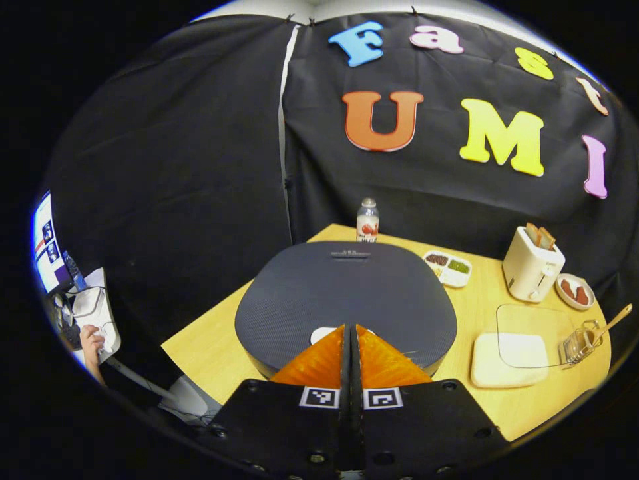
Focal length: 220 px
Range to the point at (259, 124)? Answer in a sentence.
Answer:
From where the picture was taken, the point at (259, 124) is about 765 mm away.
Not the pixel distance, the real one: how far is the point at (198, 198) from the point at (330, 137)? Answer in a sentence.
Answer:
The Euclidean distance from the point at (198, 198) to the point at (330, 137) measures 588 mm.
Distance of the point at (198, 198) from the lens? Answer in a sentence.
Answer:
The camera is separated from the point at (198, 198) by 734 mm.
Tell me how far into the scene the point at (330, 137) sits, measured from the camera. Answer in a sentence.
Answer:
The point at (330, 137) lies at roughly 762 mm from the camera.
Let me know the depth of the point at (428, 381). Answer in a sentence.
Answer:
From the viewpoint of this photo, the point at (428, 381) is 66 mm away.
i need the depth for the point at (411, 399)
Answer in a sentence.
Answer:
Looking through the camera, the point at (411, 399) is about 51 mm away.
